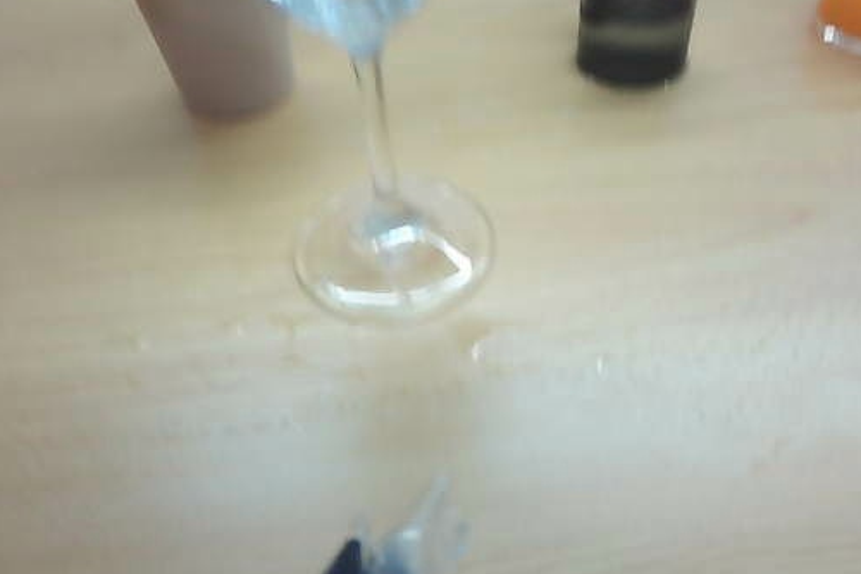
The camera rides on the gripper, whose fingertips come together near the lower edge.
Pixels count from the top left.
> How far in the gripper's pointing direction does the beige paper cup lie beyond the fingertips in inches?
about 10.4 inches
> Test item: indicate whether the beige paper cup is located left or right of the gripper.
left
